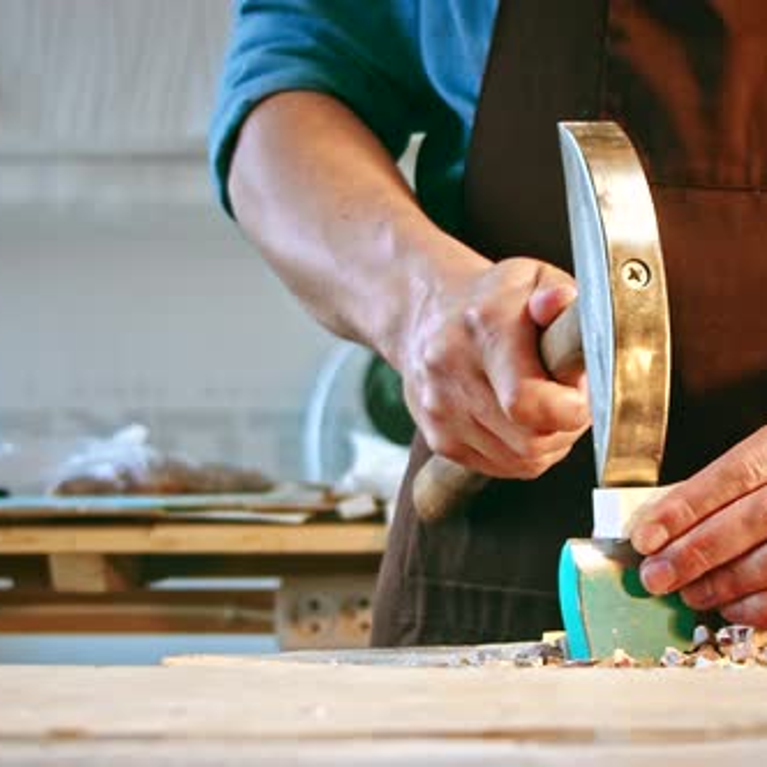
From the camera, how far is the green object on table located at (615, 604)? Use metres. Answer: 1.22 m
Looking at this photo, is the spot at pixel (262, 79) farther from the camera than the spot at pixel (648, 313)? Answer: yes
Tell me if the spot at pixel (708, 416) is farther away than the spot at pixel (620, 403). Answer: yes
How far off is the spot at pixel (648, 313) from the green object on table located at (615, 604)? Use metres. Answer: 0.16 m
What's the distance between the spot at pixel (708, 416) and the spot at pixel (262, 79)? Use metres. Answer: 0.41 m
